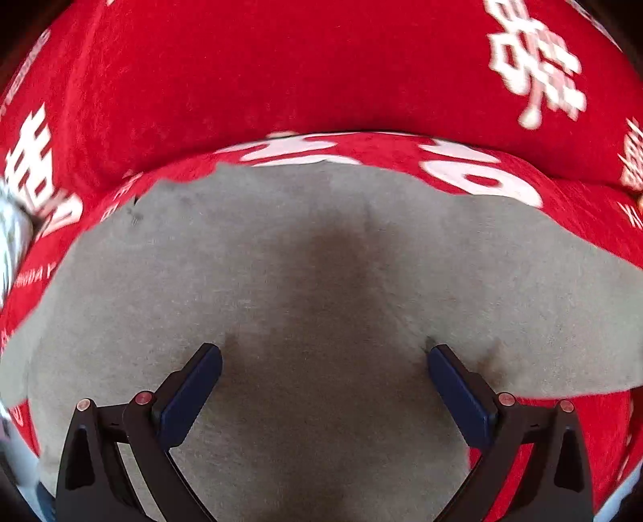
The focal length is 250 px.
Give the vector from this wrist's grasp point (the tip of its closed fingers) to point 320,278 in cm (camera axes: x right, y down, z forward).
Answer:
(-0.2, -3.3, 0.7)

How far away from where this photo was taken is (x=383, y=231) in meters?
0.149

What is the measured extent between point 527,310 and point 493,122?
8.47 inches

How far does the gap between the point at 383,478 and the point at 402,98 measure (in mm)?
292

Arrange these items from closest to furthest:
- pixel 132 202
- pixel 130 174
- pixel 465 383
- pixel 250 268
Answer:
1. pixel 465 383
2. pixel 250 268
3. pixel 132 202
4. pixel 130 174

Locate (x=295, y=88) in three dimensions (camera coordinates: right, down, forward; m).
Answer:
(-0.027, -0.178, 0.188)

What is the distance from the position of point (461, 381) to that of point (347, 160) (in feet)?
0.669

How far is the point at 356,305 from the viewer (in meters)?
0.127

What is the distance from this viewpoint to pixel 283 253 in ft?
0.488

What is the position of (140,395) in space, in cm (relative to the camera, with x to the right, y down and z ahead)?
(-6.4, 4.2, 6.1)

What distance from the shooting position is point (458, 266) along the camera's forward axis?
126 mm

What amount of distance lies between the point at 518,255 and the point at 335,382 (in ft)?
0.444

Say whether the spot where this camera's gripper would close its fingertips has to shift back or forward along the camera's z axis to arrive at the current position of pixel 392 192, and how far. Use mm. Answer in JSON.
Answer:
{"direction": "forward", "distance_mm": 35}

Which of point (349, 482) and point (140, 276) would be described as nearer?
point (349, 482)

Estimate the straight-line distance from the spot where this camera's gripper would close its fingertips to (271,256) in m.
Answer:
0.059

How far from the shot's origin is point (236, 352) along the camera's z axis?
0.120 metres

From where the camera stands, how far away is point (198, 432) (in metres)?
0.098

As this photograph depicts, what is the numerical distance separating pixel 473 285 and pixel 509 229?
0.208 feet

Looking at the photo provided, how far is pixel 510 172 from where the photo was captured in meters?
0.204

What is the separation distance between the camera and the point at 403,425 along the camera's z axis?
94 mm

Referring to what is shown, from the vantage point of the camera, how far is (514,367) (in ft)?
0.311

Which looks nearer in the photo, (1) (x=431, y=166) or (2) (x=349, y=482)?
(2) (x=349, y=482)

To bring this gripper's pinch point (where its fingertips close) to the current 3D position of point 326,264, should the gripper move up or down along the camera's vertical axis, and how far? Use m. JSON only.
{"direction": "up", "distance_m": 0.041}

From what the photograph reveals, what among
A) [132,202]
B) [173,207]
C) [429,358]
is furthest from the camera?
[132,202]

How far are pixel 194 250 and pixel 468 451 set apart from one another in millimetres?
205

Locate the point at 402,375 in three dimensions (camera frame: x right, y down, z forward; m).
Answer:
(0.037, 0.047, 0.105)

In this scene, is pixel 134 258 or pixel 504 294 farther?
pixel 134 258
